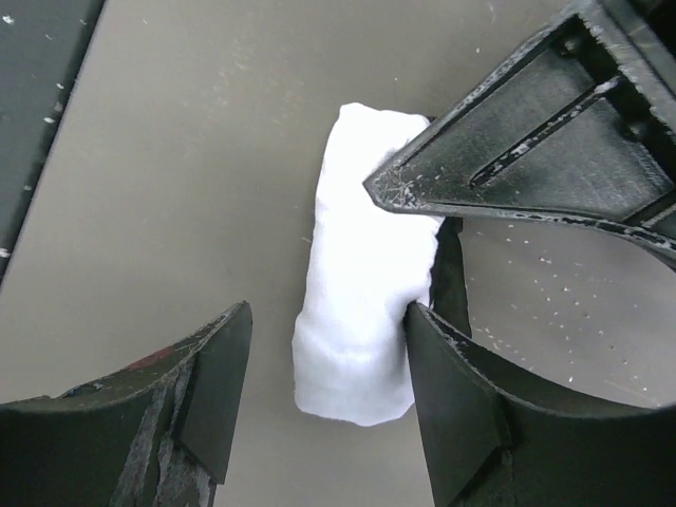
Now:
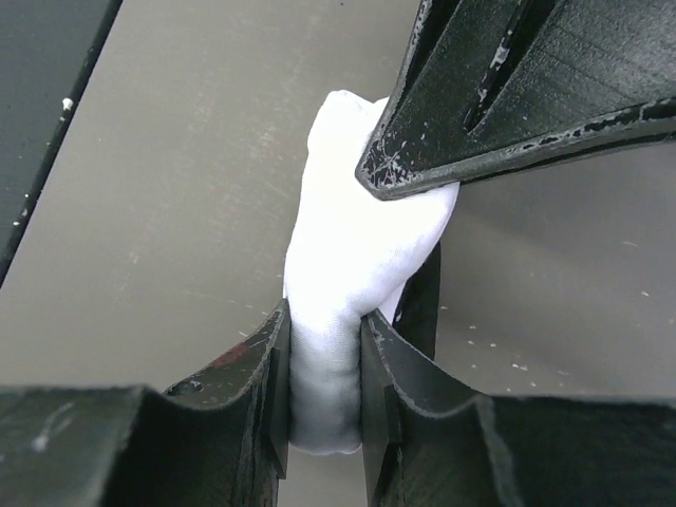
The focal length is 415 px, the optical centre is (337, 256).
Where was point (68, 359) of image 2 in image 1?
[119, 275]
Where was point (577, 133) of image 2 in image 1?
moved
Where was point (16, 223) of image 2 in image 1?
[48, 119]
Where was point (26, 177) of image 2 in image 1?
[57, 63]
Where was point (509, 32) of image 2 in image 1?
moved
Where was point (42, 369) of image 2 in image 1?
[91, 287]
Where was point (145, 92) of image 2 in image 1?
out of view
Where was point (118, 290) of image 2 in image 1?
[174, 198]
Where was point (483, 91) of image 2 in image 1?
moved
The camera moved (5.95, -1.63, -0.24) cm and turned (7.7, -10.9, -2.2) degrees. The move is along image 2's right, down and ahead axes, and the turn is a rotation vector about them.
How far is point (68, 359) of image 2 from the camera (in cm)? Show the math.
Match in image 1: (119, 275)
Lens distortion: small
Corrected for the turn = (119, 275) rotated by (-7.7, 10.9, 2.2) degrees = (208, 322)
Disparity in x = 208 − 68 = 140 px
Pixels from centre = 208 − 337 = -129 px
Depth = (focal length × move right − pixels from centre × move ahead) ÷ disparity = (415 × 5.95 − (-129) × (-0.24)) ÷ 140 = (2469.25 − 30.96) ÷ 140 = 2438.29 ÷ 140 = 17.4 cm
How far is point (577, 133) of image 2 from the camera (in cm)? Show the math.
Match in image 1: it moved, so can't triangulate
Depth by eye ≈ 8.2 cm
